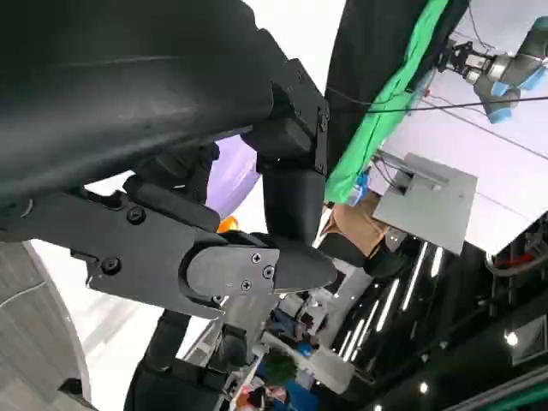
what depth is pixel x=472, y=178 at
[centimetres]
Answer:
It's about 152.7 cm away.
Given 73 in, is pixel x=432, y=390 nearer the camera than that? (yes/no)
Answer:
No
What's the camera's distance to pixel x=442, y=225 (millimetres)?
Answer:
Roughly 1325 mm from the viewpoint.
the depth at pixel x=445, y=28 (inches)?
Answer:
About 41.1 in from the camera.
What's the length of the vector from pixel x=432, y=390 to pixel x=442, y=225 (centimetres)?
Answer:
~333.5 cm
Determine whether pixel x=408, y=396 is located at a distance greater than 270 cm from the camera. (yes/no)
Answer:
Yes
